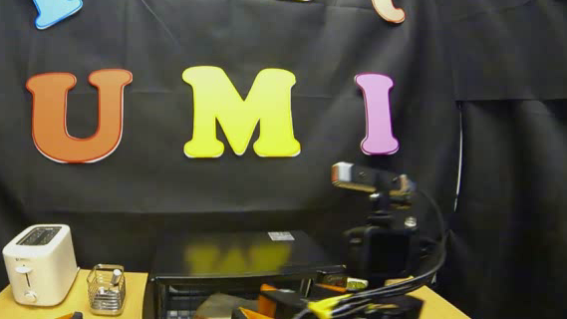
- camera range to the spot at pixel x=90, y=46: 68.4 centimetres.
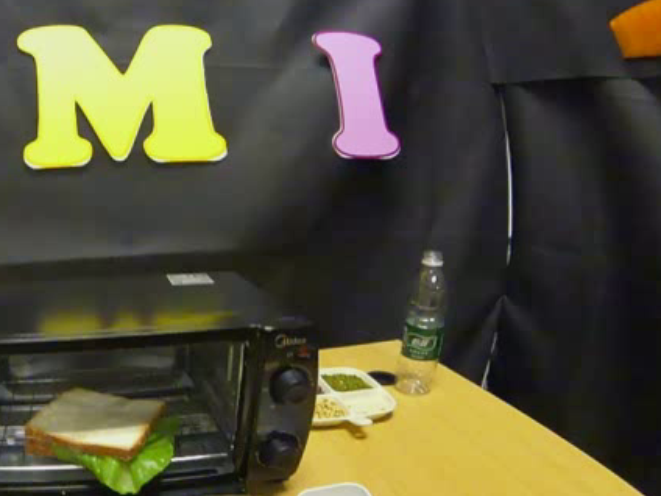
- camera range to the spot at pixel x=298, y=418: 39.4 centimetres.
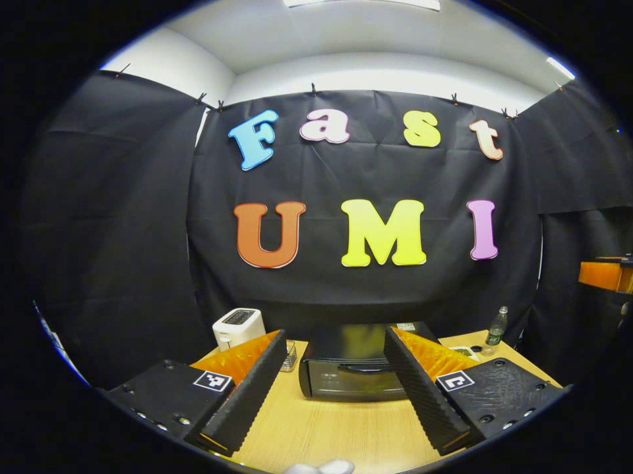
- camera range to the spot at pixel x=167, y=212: 68.3 centimetres.
